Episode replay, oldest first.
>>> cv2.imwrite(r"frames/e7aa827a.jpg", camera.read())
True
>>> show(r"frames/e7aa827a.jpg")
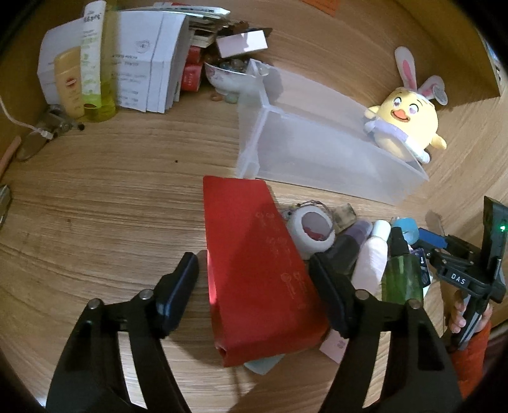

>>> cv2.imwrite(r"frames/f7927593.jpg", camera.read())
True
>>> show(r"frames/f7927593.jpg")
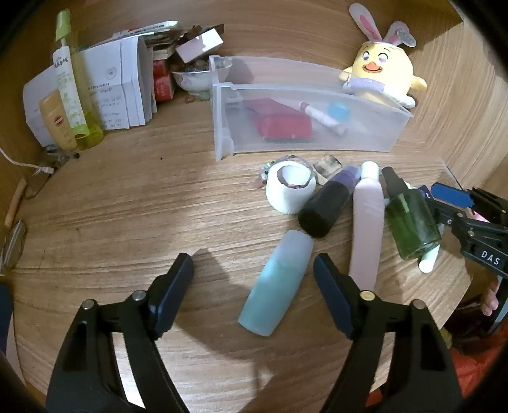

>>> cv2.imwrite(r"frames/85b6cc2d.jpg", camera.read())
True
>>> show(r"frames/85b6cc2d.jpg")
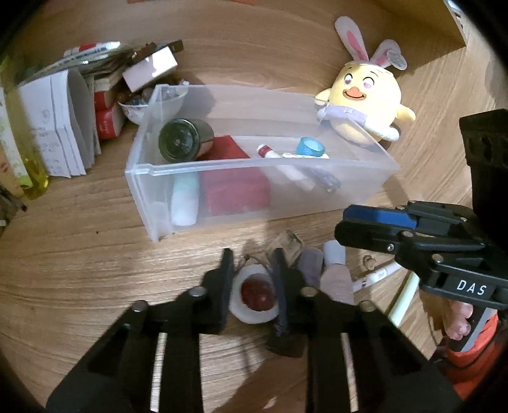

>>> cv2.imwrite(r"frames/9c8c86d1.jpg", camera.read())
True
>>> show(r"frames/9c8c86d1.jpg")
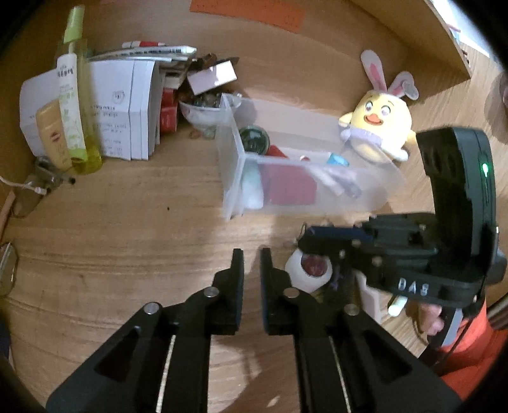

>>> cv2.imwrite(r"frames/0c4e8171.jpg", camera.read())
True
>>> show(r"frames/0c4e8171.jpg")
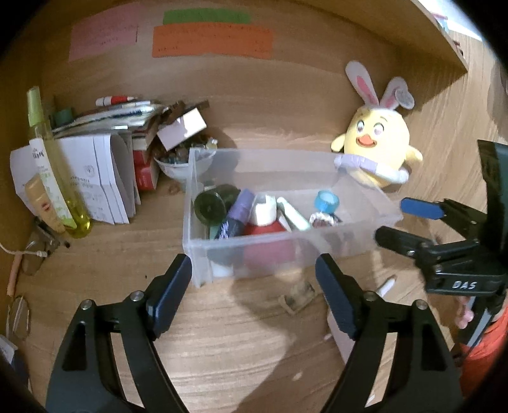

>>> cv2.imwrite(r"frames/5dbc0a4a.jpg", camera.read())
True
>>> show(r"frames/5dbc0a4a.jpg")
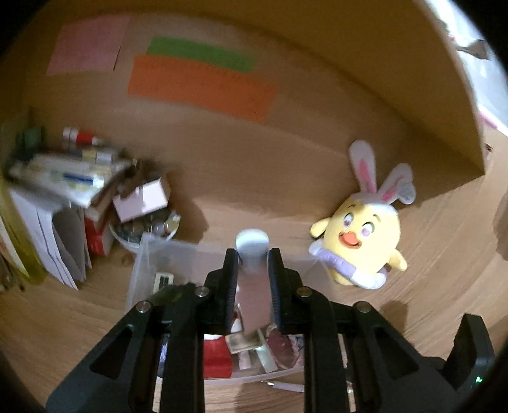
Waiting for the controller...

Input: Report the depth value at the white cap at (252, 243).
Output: 122 mm
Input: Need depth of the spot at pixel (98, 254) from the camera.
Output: 220 mm
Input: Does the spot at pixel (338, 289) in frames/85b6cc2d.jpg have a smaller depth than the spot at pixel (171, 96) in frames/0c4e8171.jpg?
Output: Yes
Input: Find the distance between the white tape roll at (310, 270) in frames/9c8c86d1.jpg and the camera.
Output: 152 mm
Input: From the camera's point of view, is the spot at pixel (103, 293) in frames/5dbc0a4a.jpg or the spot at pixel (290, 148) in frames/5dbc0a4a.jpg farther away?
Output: The spot at pixel (290, 148) in frames/5dbc0a4a.jpg
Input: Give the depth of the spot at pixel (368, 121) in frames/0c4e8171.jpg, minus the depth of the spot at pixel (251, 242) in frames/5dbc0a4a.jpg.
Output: 192 mm
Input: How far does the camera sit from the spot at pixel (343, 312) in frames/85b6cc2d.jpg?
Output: 67 mm
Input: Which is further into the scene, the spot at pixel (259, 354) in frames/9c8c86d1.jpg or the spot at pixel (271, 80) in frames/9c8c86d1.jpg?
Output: The spot at pixel (271, 80) in frames/9c8c86d1.jpg
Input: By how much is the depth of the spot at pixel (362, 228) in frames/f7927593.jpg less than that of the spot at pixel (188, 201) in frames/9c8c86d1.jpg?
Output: 68 mm
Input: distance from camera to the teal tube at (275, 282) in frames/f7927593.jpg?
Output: 105 mm
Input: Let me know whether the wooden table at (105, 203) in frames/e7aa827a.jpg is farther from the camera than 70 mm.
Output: Yes
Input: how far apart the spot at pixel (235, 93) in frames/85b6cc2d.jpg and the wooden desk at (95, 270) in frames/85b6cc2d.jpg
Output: 244 mm
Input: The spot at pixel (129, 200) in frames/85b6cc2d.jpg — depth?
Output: 166 mm
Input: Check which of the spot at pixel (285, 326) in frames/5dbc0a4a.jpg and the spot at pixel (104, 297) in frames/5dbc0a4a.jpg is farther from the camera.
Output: The spot at pixel (104, 297) in frames/5dbc0a4a.jpg
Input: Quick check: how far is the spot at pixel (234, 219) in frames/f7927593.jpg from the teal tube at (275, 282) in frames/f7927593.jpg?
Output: 61 mm
